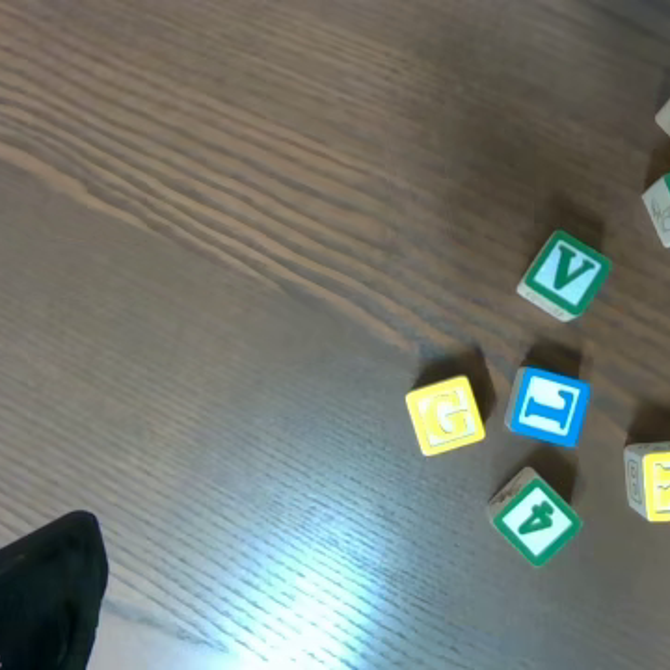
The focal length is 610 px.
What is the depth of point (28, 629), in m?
0.080
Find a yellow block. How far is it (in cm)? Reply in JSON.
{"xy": [442, 402], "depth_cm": 27.6}
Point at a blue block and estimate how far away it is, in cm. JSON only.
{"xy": [548, 402], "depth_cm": 27.1}
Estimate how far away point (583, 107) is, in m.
0.307
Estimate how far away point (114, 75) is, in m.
0.331
